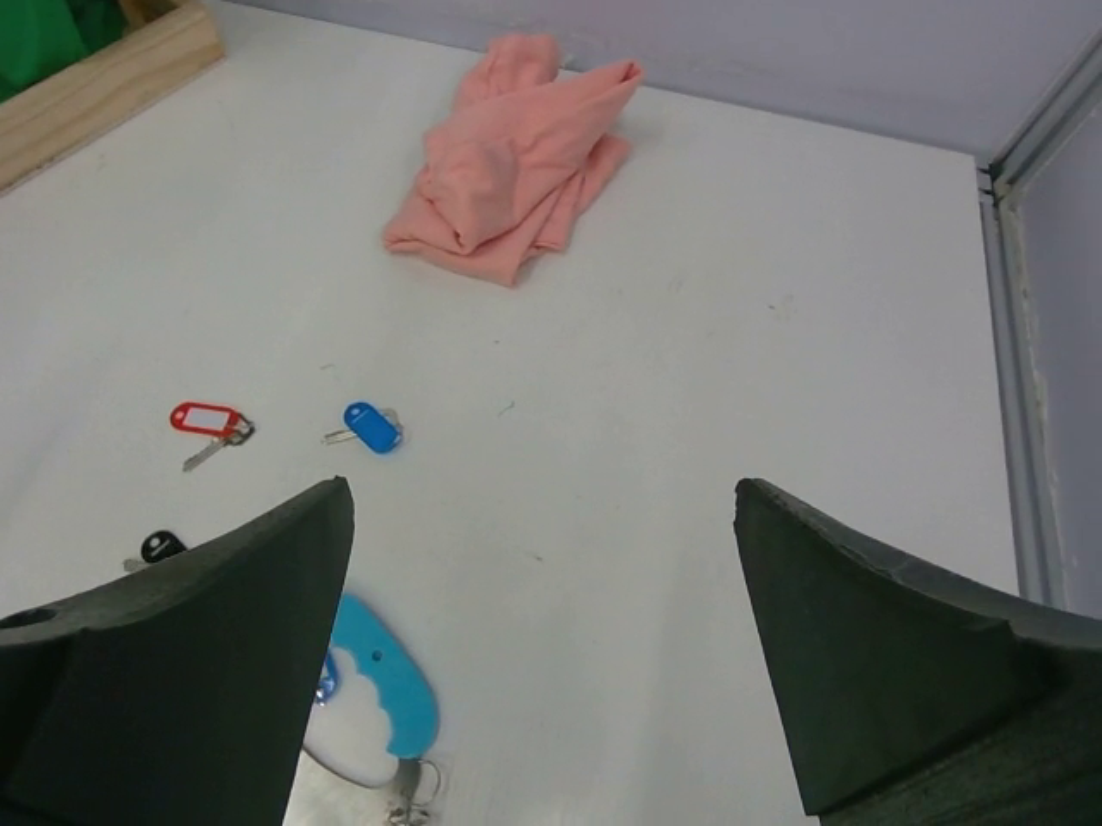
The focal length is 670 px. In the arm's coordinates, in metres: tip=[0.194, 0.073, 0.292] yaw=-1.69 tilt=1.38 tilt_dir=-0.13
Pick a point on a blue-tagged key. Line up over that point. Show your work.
Blue-tagged key: pixel (376, 429)
Where the gripper would land: (522, 670)
Error right in the picture ~ -0.104 m
Error up in the picture ~ 0.156 m
Picture right, in the arm's axes = (cos(yaw), sin(yaw)) = (cos(-1.69), sin(-1.69)) = (-0.119, -0.993)
Picture up, in the arm's axes = (-sin(yaw), cos(yaw)) = (0.993, -0.119)
Move = error right * picture right + error up * picture up = -0.104 * (-0.119, -0.993) + 0.156 * (0.993, -0.119) = (0.167, 0.085) m
Target = tip + move = (0.194, 0.073) + (0.167, 0.085) = (0.361, 0.158) m
Distance to move = sqrt(0.167**2 + 0.085**2) = 0.187 m
Lined up before the move (within 0.02 m)? 0.187 >= 0.02, so no
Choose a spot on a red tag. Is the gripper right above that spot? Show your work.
Red tag: pixel (212, 420)
Where the gripper would land: (522, 670)
Error right in the picture ~ -0.218 m
Error up in the picture ~ 0.160 m
Picture right, in the arm's axes = (cos(yaw), sin(yaw)) = (cos(-1.69), sin(-1.69)) = (-0.119, -0.993)
Picture up, in the arm's axes = (-sin(yaw), cos(yaw)) = (0.993, -0.119)
Move = error right * picture right + error up * picture up = -0.218 * (-0.119, -0.993) + 0.160 * (0.993, -0.119) = (0.185, 0.197) m
Target = tip + move = (0.194, 0.073) + (0.185, 0.197) = (0.379, 0.270) m
Distance to move = sqrt(0.185**2 + 0.197**2) = 0.270 m
Lined up (within 0.02 m)? 0.270 >= 0.02, so no
